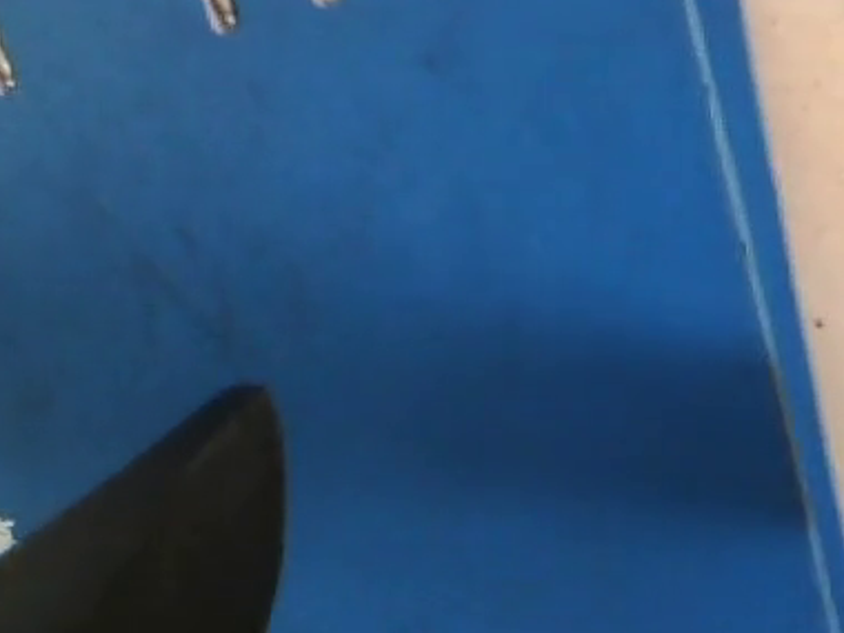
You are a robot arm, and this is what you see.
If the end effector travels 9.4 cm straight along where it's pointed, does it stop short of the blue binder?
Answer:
no
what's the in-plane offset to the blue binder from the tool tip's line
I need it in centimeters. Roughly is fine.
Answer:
You'd go 3 cm to the left and 3 cm up.
